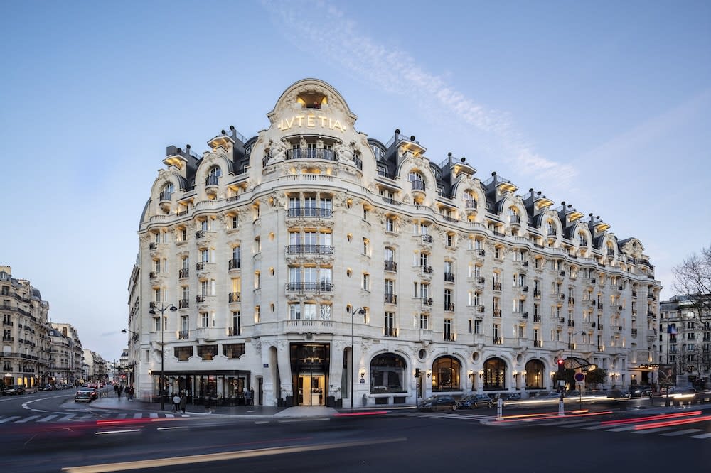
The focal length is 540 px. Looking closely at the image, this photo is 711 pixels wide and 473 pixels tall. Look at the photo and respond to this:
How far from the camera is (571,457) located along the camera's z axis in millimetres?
18844

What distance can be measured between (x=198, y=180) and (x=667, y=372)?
2126 inches

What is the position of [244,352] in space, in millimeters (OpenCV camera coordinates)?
(-10551, 11023, 51375)

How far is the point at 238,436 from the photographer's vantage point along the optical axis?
25.1 m

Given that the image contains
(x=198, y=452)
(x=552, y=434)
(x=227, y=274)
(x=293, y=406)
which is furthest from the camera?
(x=227, y=274)

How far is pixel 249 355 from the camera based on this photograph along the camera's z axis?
1998 inches

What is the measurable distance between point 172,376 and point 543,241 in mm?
49976

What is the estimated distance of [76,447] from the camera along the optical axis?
841 inches

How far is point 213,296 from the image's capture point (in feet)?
177

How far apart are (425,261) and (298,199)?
16.6 meters

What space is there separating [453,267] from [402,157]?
13.6m

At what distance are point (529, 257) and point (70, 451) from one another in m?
60.8

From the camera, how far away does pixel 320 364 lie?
47.8m

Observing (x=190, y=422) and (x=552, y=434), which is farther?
(x=190, y=422)

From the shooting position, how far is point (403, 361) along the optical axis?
54812 millimetres

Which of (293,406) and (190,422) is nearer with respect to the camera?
(190,422)

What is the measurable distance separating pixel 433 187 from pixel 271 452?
144ft

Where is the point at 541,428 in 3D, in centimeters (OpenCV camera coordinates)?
(969, 1002, 2823)

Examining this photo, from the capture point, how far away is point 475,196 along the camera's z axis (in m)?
65.2

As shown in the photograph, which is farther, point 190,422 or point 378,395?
point 378,395

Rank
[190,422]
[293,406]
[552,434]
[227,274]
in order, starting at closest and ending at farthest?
[552,434], [190,422], [293,406], [227,274]

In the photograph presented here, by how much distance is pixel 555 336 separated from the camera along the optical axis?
73.3m

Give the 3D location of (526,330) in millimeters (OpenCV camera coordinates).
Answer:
(21718, 11965, 68812)
